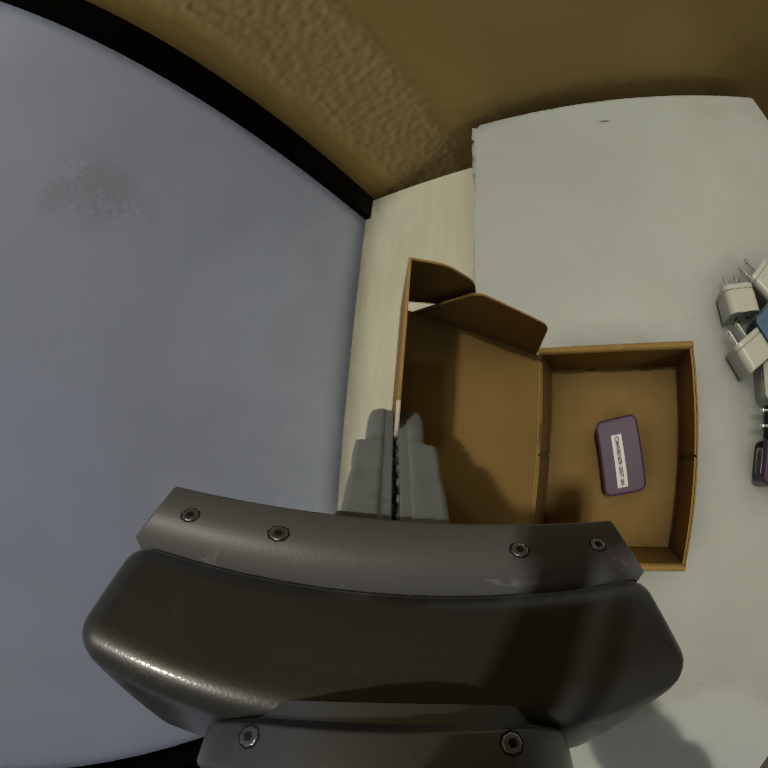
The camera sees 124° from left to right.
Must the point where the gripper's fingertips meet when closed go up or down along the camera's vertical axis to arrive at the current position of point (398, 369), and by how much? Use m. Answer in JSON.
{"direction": "up", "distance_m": 0.027}

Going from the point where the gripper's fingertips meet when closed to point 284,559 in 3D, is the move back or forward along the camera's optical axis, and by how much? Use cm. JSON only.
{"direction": "back", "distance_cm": 10.3}

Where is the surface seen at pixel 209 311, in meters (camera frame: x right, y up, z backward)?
(-0.175, 0.073, -0.323)

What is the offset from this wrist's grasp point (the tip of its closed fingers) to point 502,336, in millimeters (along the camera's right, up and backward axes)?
(76, 53, -68)

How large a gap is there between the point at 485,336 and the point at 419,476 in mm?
150

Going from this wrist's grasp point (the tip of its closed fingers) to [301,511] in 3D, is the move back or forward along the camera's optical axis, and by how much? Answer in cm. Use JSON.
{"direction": "back", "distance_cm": 8.9}

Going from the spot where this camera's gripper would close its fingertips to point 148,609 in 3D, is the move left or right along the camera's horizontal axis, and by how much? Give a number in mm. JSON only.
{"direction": "left", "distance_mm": 44}

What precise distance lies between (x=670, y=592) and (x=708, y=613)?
51 mm

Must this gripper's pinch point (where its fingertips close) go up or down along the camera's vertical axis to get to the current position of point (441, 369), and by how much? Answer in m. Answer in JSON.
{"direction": "up", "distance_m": 0.030}

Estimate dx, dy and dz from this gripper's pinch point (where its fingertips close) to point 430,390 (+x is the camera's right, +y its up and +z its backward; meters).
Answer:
(0.023, 0.017, -0.046)

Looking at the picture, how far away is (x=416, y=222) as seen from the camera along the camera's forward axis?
0.482 m

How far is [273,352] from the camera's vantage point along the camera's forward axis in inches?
15.40

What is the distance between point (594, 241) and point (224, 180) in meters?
0.408

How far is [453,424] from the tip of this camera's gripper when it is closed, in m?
0.064

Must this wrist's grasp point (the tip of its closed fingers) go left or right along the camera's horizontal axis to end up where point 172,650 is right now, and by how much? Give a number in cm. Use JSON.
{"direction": "left", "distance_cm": 3.6}

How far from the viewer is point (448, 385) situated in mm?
215

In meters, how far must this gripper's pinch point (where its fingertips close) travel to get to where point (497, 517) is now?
0.121

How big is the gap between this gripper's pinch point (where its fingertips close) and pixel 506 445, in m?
0.111

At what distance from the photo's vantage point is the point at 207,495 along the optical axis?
0.073 m

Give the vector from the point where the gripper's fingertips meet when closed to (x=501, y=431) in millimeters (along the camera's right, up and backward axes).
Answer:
(76, -12, -72)
